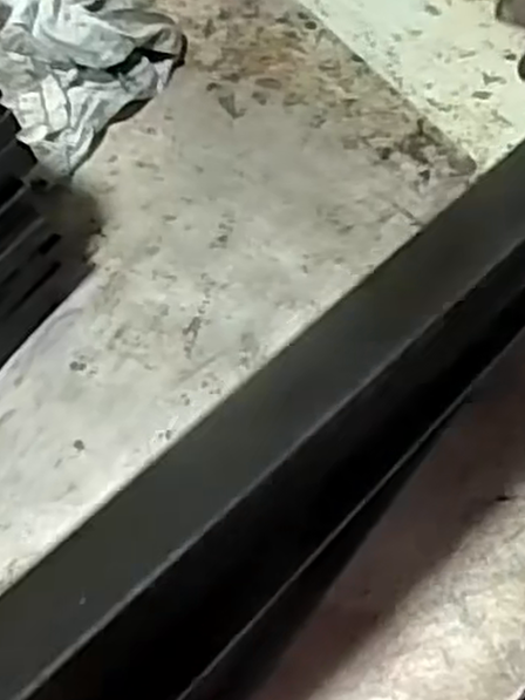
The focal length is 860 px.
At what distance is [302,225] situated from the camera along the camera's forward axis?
0.54m

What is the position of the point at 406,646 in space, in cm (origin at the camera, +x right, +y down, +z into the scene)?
(7.2, 14.6, 43.5)

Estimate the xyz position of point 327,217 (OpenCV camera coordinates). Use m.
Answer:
(0.042, -0.085, 0.544)

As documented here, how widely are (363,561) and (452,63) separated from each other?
360mm

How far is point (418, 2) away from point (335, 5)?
2.48 inches

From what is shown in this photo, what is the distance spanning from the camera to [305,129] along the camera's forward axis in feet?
1.87

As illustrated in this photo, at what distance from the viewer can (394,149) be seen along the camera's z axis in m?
0.56

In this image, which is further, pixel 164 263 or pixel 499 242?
pixel 164 263

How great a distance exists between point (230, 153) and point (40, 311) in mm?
161

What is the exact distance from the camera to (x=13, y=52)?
575 millimetres

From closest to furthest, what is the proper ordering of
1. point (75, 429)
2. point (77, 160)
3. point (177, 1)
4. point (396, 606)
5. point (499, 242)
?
point (499, 242)
point (396, 606)
point (75, 429)
point (77, 160)
point (177, 1)

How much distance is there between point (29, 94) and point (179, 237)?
0.498ft

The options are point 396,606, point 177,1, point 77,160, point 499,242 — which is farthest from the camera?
point 177,1

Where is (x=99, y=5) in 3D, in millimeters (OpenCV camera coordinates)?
(-115, -243, 602)

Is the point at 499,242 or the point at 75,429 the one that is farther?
the point at 75,429

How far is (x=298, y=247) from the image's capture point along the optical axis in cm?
53.7

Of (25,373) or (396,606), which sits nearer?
(396,606)

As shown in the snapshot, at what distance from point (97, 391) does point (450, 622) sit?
23.4 centimetres

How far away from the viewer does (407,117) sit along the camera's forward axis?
567mm

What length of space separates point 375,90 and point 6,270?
0.27 metres

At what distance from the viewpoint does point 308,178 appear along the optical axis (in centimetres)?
55.6

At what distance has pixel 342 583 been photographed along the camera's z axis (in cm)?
44.2

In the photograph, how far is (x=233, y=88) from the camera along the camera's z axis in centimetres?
59.2
